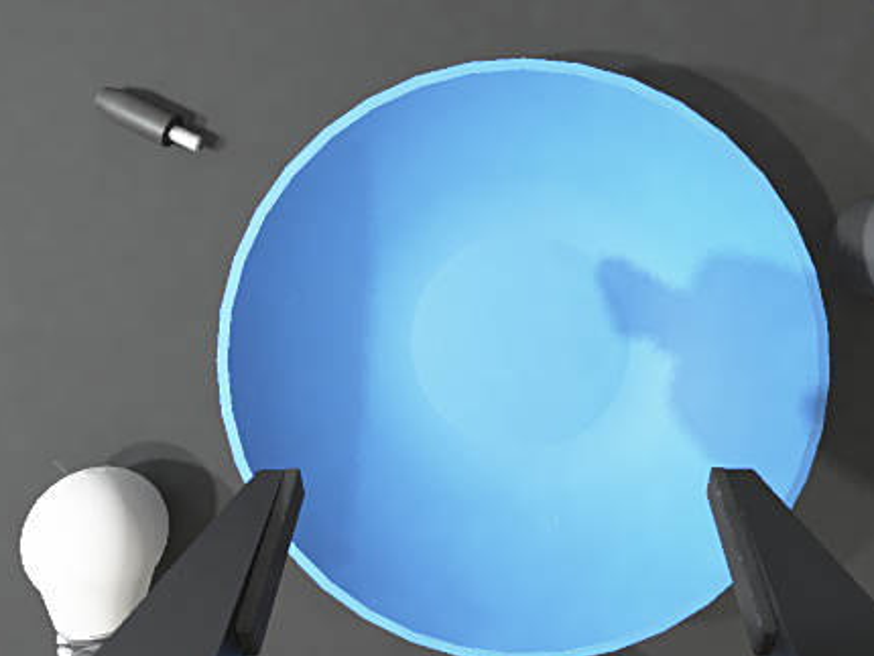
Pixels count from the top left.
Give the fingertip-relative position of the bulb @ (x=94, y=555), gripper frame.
Left by 0.124 m, then down by 0.101 m, then forward by 0.063 m

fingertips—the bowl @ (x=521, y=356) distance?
0.133 m

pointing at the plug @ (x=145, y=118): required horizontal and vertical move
Left by 0.118 m, then up by 0.007 m

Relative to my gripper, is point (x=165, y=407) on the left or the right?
Left

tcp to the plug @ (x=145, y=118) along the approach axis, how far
0.149 m

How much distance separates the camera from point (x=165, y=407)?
0.272 m

